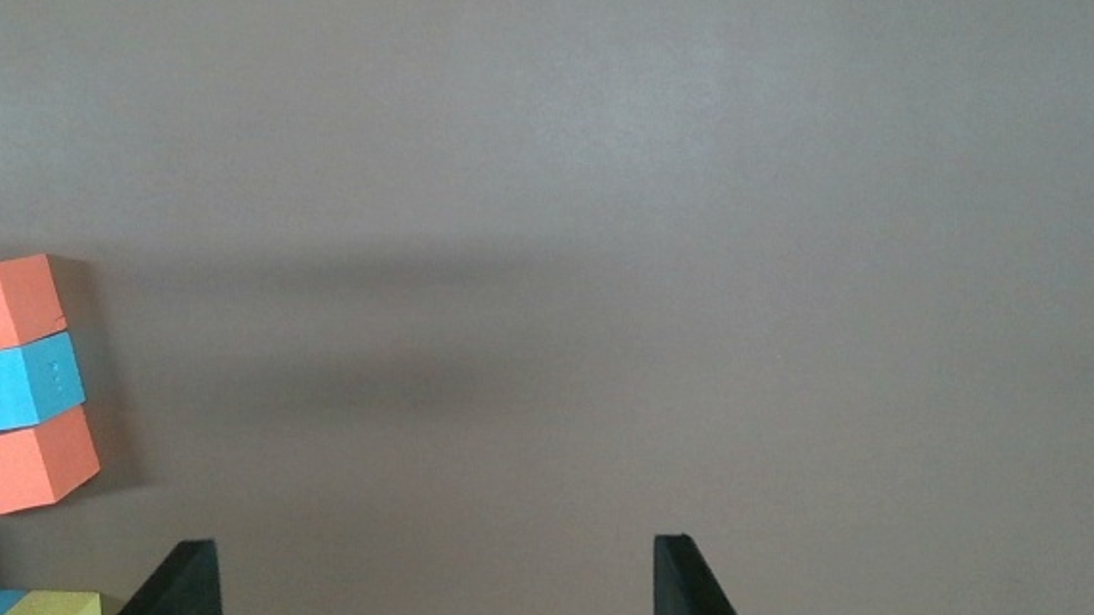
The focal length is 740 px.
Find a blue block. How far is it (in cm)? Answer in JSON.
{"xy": [18, 386], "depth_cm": 53.1}
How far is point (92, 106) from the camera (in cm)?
56.0
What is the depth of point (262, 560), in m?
0.61
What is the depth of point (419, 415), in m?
0.58
